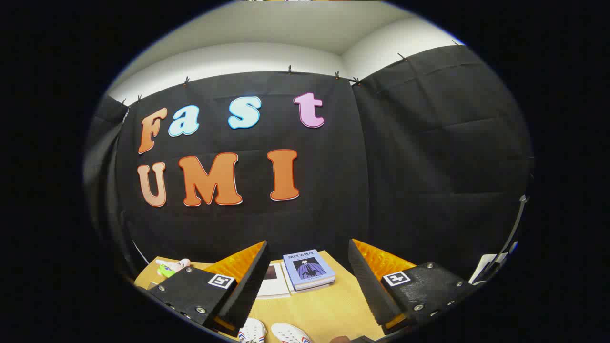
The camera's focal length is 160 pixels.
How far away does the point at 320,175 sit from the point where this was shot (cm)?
86.7 cm.
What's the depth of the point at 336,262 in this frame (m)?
0.636 m.
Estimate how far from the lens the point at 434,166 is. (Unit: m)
0.557 m.
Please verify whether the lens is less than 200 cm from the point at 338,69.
Yep.
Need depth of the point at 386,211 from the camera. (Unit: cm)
81.8 cm.
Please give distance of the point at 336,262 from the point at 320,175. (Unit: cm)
53.7 cm.
